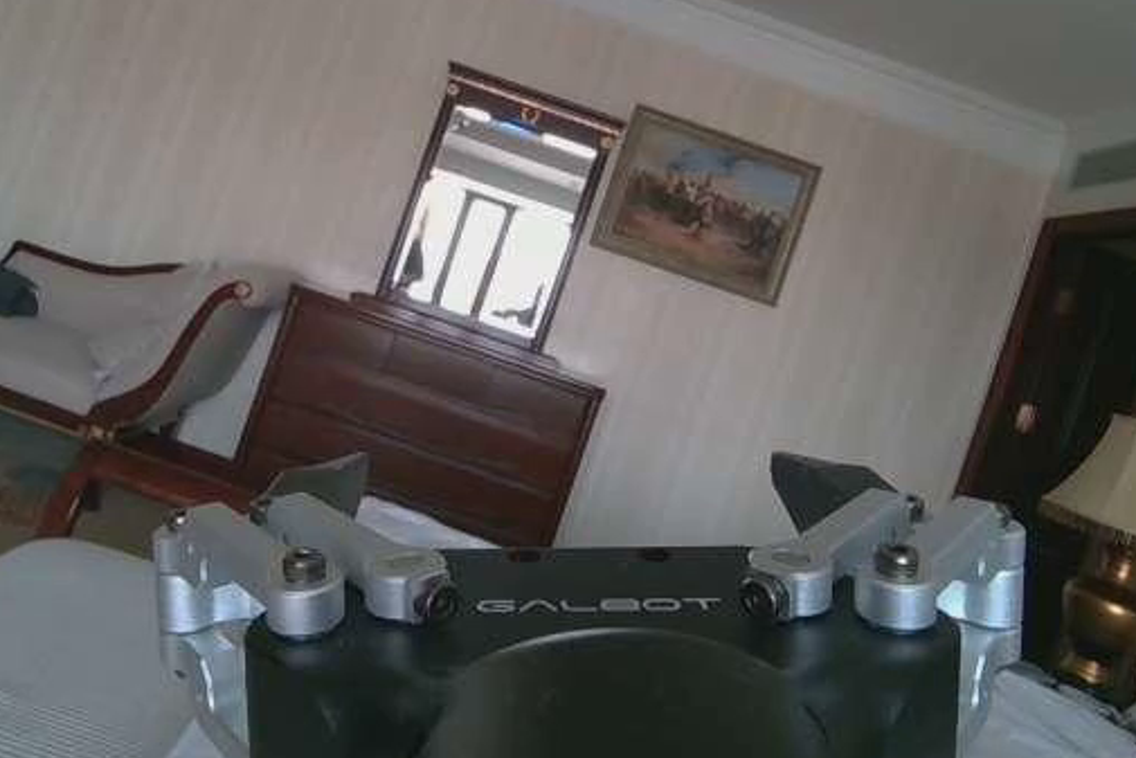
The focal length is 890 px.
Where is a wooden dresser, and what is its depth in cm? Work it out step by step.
Position in the image: (417, 412)
Endpoints: (264, 376), (572, 482)
Size in pixels = √((572 − 264)² + (482 − 376)²) = 326 px
Actual size ≈ 110.3 cm
Depth = focal length × actual size / size in pixels = 890 × 110.3 / 326 = 301.1 cm
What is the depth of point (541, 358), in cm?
326.0
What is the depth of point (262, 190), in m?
3.45
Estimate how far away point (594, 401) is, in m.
3.02
